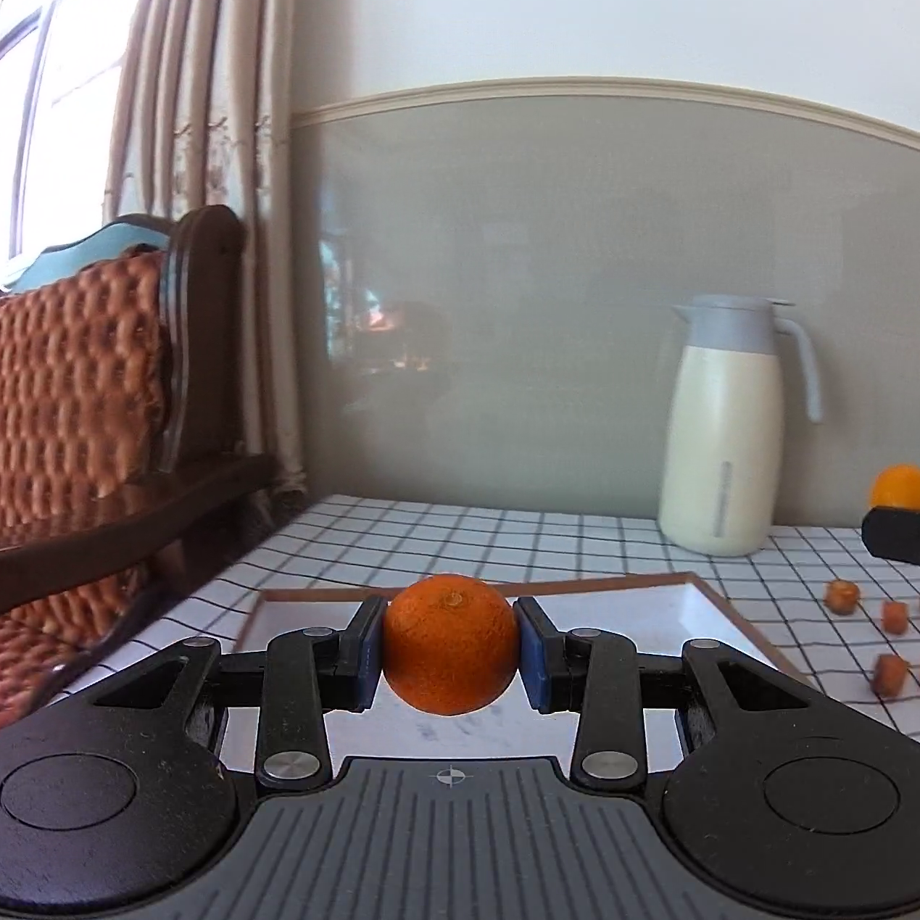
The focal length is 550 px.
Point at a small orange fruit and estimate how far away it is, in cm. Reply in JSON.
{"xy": [900, 486], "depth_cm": 15.4}
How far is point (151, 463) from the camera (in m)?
0.596
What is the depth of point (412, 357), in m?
0.720
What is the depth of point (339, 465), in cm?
78.7
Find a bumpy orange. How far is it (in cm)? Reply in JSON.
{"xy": [449, 630], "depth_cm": 11.8}
